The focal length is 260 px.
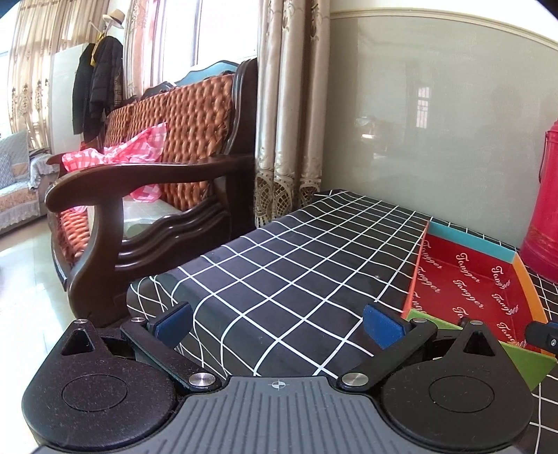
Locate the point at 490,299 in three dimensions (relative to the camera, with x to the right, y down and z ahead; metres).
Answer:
(0.298, 0.081, 0.268)

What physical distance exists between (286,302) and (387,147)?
0.531m

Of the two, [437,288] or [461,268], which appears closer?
[437,288]

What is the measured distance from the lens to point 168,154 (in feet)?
3.031

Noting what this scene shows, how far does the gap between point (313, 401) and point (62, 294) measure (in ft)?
4.713

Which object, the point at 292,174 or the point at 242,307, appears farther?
the point at 292,174

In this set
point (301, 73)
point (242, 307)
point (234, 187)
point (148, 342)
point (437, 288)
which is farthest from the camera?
point (234, 187)

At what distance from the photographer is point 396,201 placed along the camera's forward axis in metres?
0.634

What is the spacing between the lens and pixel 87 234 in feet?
1.948

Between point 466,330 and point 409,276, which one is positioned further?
point 409,276

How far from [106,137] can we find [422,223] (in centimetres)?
207.0

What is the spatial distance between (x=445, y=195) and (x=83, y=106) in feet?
7.786

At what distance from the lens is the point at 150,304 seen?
33.9 cm

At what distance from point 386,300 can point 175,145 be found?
917 millimetres

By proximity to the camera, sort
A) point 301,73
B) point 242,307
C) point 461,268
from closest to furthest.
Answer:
point 242,307, point 461,268, point 301,73

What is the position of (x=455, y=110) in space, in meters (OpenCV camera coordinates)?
(0.423, -0.312, 0.456)

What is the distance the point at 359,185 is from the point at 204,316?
0.578m

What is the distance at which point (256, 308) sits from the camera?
261 mm

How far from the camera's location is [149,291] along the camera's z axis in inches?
12.88

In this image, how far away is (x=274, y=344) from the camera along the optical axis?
0.219 metres

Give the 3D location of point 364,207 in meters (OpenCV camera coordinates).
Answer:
(0.201, -0.079, 0.577)

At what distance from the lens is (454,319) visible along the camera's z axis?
0.786ft

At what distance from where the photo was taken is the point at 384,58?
0.519 m
